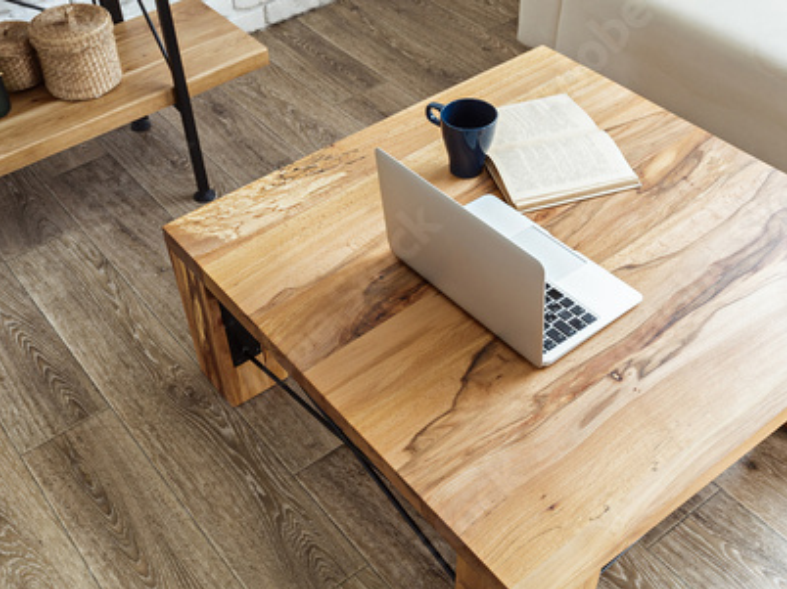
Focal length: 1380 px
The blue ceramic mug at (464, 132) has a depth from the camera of 1.9 m.
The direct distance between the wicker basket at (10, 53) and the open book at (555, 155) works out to 1.0 m.
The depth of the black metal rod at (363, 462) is 1.8 m.
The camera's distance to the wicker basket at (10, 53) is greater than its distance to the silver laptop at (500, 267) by 0.7 m.
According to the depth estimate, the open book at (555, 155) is 1.9 m from the camera.
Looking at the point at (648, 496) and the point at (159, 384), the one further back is the point at (159, 384).
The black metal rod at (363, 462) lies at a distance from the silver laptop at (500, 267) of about 0.4 m.
